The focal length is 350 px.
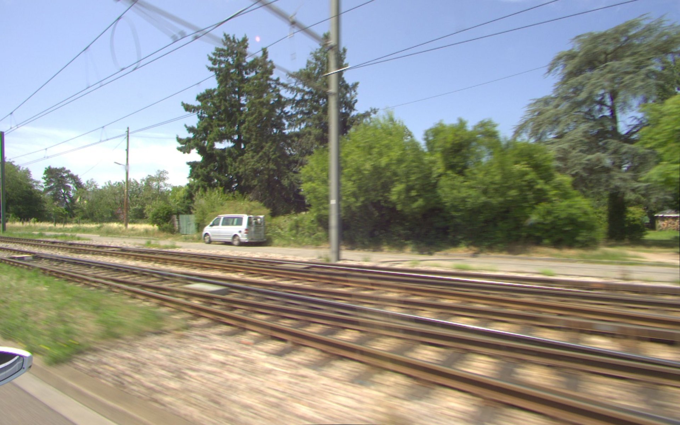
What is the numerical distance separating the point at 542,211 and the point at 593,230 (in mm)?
2437

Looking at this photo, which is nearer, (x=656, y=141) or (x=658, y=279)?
(x=658, y=279)

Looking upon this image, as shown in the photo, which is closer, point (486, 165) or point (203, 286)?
point (203, 286)

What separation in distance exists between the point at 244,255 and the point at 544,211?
12838 mm

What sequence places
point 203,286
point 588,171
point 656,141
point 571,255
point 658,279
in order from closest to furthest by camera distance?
1. point 203,286
2. point 658,279
3. point 571,255
4. point 656,141
5. point 588,171

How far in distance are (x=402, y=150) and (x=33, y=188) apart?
86.4 meters

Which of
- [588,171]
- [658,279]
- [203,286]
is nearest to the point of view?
[203,286]

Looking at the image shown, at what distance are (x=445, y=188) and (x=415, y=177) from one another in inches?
57.4

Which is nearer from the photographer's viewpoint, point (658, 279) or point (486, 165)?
point (658, 279)

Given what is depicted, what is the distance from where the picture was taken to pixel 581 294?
6.58 meters

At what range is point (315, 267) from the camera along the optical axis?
36.3 feet

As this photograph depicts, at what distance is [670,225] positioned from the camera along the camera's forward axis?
43991mm

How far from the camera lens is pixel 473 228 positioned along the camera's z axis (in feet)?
54.0

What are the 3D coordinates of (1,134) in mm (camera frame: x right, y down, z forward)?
(-37006, -8908, 37938)

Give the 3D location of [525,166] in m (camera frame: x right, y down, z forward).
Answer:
(7.96, -2.17, 14.99)

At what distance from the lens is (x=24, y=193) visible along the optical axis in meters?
70.5

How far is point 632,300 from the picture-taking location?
20.3 feet

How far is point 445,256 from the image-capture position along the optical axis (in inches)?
629

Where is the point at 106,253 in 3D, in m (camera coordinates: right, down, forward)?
(-11.09, 1.54, 16.44)

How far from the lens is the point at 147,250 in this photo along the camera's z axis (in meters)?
17.4

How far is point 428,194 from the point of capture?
17035 millimetres

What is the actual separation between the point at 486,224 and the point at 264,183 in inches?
719

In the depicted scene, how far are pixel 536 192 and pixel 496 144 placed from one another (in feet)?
9.95
